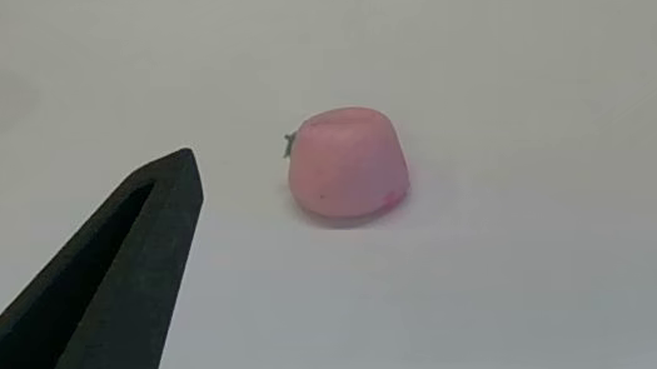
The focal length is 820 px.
Question: From the camera, how far is the peach at (347, 163)? In metres, please. Return JSON.
Answer: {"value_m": 0.427}

Question: the spot at pixel (240, 289) or the spot at pixel (524, 66) nearer to camera
Return JSON.
Answer: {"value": "spot at pixel (240, 289)"}

Question: Range to the spot at pixel (573, 214)? In metres, please. Return JSON.
Answer: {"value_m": 0.436}

Question: Compute the depth of the spot at pixel (428, 257) in camera coordinates. In metres, please. Return JSON.
Answer: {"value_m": 0.420}

Question: The spot at pixel (337, 203) — depth? In metres, please. Return JSON.
Answer: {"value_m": 0.434}

